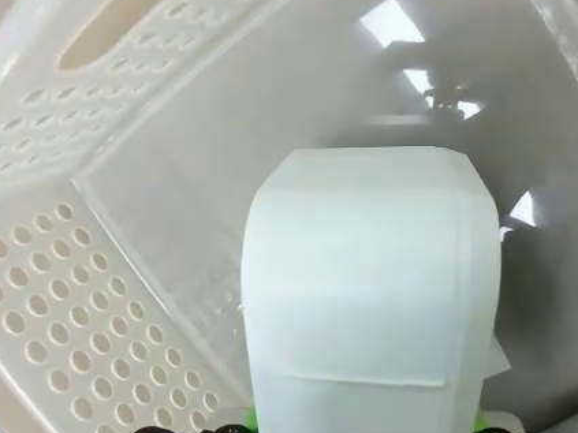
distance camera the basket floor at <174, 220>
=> The basket floor at <174, 220> sits about 0.189 m away.
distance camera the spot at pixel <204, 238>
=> The spot at pixel <204, 238> sits about 0.186 m away.
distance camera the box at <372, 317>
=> The box at <372, 317> sits about 0.086 m away.
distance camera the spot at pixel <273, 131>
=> The spot at pixel <273, 131> sits about 0.163 m away.
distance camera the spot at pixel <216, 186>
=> The spot at pixel <216, 186> sits about 0.178 m away.
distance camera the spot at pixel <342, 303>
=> The spot at pixel <342, 303> sits about 0.087 m away.
